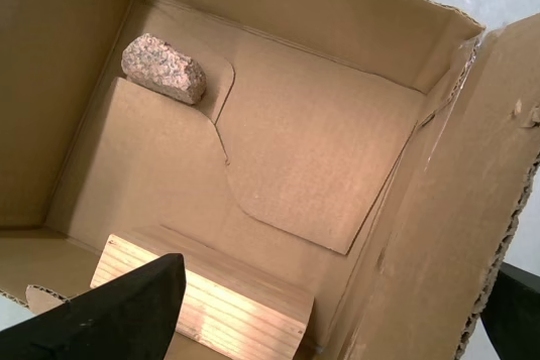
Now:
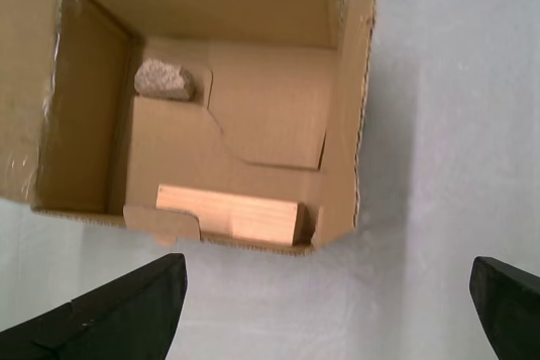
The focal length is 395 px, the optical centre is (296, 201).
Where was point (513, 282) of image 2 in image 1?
on the gripper
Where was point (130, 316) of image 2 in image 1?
on the gripper
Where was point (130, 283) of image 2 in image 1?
on the gripper
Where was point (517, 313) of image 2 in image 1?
on the gripper
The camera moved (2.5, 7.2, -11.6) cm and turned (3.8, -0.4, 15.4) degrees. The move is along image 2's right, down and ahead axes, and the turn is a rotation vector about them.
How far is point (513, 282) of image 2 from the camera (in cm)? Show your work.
Match in image 1: it moves with the camera, so can't triangulate
Estimated depth ~ 8.9 cm
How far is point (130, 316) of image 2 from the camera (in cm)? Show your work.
Match in image 1: it moves with the camera, so can't triangulate
Estimated depth ~ 7.6 cm
